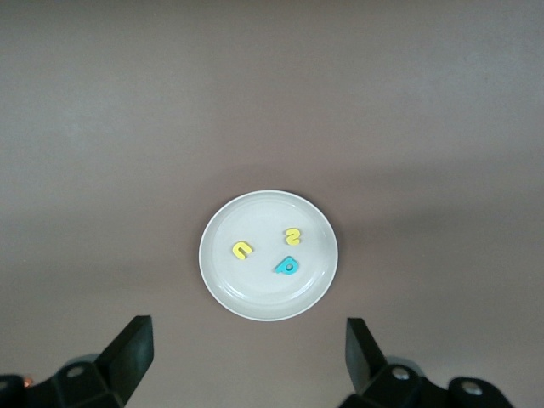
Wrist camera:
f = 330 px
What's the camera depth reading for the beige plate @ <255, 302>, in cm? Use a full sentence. The beige plate @ <255, 302> is at a depth of 50.0 cm.
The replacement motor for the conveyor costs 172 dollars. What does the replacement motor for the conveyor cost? 172 dollars
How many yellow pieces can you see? Two yellow pieces
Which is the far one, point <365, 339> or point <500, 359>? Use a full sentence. Between point <500, 359> and point <365, 339>, the one that lies farther from the camera is point <500, 359>.
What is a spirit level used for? A spirit level is used to check whether a surface is perfectly horizontal or vertical.
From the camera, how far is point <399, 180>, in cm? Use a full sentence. From the viewpoint of this photo, point <399, 180> is 47.5 cm away.
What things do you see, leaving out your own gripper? A white plate, two yellow letters and a blue letter
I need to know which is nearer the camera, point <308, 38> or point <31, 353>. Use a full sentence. Of point <308, 38> and point <31, 353>, nearest the camera position is point <308, 38>.
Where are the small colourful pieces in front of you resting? The small letter-shaped pieces are on the round white plate.
